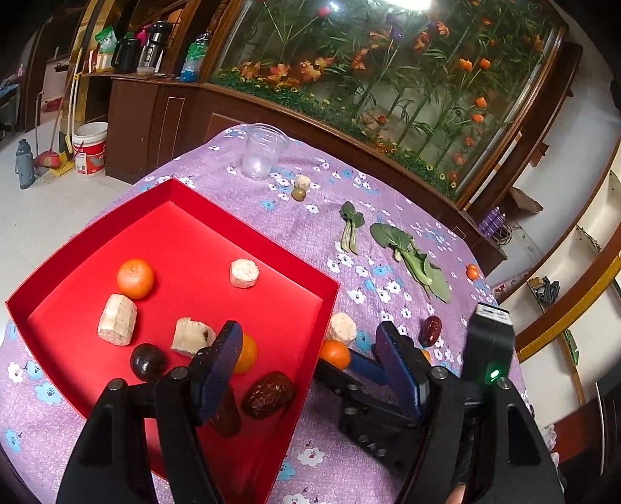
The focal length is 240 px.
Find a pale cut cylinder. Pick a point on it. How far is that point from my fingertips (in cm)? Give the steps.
Where the fingertips would meet: at (309, 323), depth ≈ 13.1 cm
Pale cut cylinder: at (244, 271), depth ≈ 22.3 cm
Forward = object depth - fingertip depth = 22.3 - 13.1 = 9.2 cm
Right of the fingertips ≈ -6.2 cm
Down from the fingertips ≈ -2.5 cm
Distance = √(forward² + right² + down²) = √(9.2² + (-6.2)² + (-2.5)²) = 11.4 cm
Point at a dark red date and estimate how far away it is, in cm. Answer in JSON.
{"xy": [272, 392], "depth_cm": 15.4}
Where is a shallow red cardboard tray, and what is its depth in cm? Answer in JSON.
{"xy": [169, 226], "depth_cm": 22.8}
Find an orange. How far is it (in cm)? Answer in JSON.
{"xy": [134, 277], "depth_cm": 15.0}
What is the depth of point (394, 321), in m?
0.303
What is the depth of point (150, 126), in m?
0.969
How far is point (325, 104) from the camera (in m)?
1.123
